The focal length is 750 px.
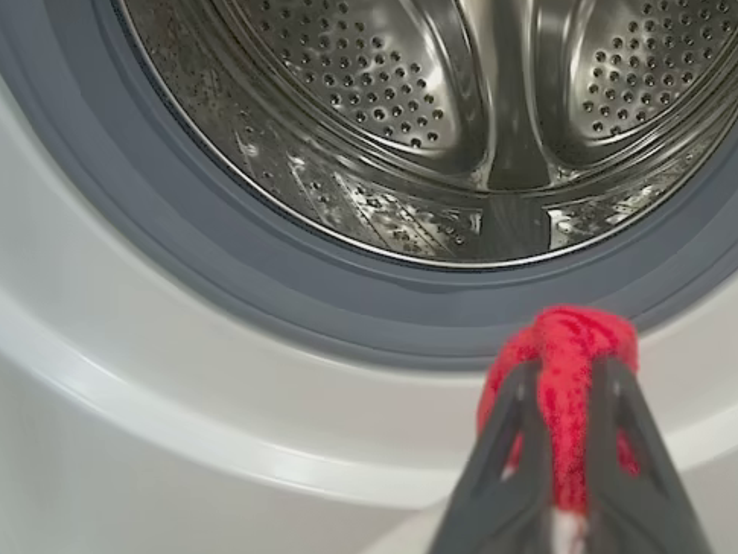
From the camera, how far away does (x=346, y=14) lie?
0.645 m

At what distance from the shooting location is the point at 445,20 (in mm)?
624

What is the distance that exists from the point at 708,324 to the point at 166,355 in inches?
10.17

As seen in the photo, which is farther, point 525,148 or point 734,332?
point 525,148

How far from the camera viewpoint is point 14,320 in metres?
0.381

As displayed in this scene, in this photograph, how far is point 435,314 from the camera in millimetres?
366

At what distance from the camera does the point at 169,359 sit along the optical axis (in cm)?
38.9

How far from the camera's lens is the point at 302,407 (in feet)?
1.290

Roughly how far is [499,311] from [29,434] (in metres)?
0.235

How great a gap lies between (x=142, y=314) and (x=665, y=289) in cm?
24.0

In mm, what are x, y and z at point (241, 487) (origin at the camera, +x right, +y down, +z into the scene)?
(-63, 109, 403)

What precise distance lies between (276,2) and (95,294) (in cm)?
36.8

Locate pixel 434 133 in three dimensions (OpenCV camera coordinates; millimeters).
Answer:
(60, -128, 682)

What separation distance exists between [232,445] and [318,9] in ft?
1.293

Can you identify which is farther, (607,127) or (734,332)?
(607,127)

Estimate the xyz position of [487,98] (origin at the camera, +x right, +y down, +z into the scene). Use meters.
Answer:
(0.103, -0.155, 0.651)

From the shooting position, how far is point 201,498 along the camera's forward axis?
414mm

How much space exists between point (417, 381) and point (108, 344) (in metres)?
0.144

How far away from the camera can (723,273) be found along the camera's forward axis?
0.307m

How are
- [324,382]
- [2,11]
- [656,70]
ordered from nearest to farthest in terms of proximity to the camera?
[2,11] → [324,382] → [656,70]

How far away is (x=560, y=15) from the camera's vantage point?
58.7 centimetres

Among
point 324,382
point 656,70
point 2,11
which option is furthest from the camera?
point 656,70

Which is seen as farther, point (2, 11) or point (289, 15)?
point (289, 15)
